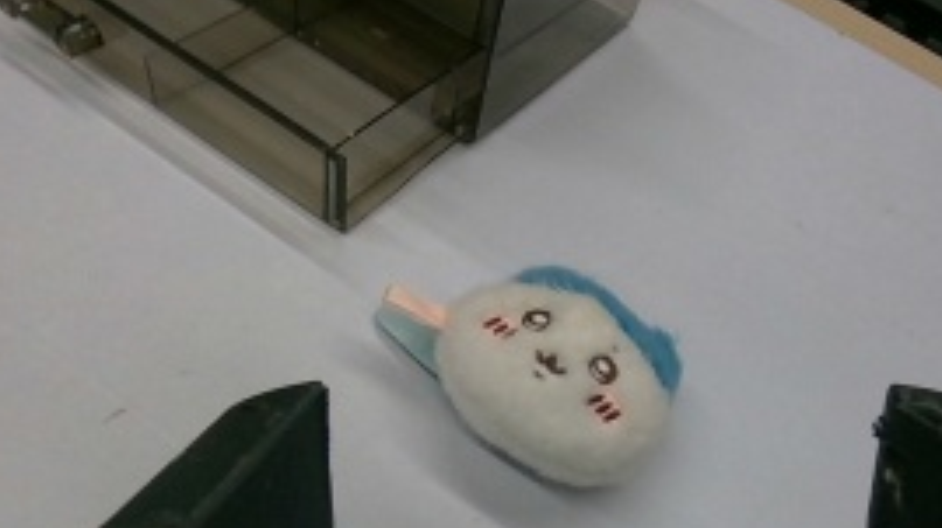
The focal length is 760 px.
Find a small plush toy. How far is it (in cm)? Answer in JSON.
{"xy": [555, 368], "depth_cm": 18.3}
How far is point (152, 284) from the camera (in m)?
0.210
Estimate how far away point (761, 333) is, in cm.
25.7
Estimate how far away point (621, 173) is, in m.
0.286
